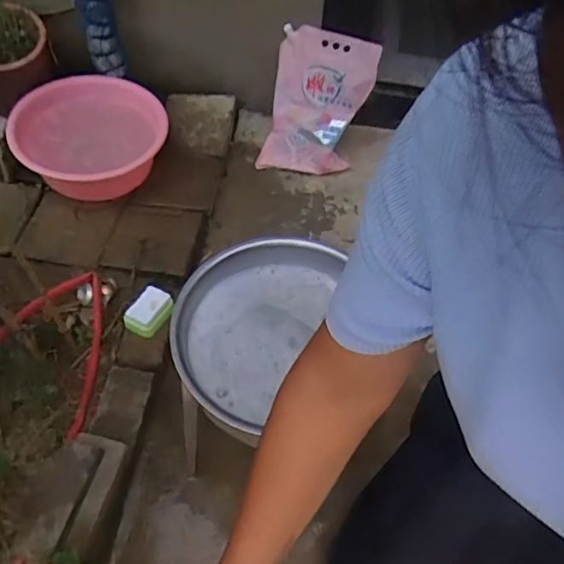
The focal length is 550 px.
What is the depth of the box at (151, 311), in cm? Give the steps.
Opposite edges: (166, 292), (132, 332)
True size ~ 13.3 cm
Size in the image = sqrt((166 - 132)**2 + (332 - 292)**2) = 52 px
Distance = focal length * true size / size in the image = 550 * 13.3 / 52 = 140.7 cm
